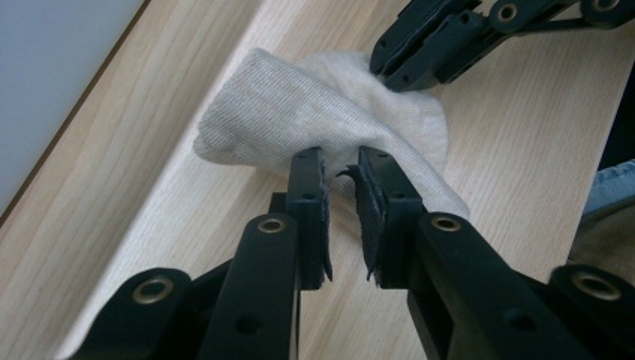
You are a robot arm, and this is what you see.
### Estimate, in the real 3D scene, the distance from pixel (x=508, y=158) to pixel (x=553, y=135). Tell me briefly.
Estimated: 2.6 cm.

### Can you measure pixel (x=190, y=125) to pixel (x=71, y=75)? Tell me briefly.
Somewhere around 4.6 cm.

### I'm trying to figure out if pixel (x=387, y=230) or pixel (x=190, y=125) is closer to the camera. Which? Tell me briefly.
That's pixel (x=387, y=230).

### camera to pixel (x=553, y=135) distance pls
Tell me briefly.
Estimated at 15.2 cm.

### Camera distance of pixel (x=508, y=158)? Tell me briefly.
That's 14.9 cm.

### Which is the more faraway one, pixel (x=418, y=177) or pixel (x=71, y=75)? Tell me briefly.
Farther: pixel (x=71, y=75)

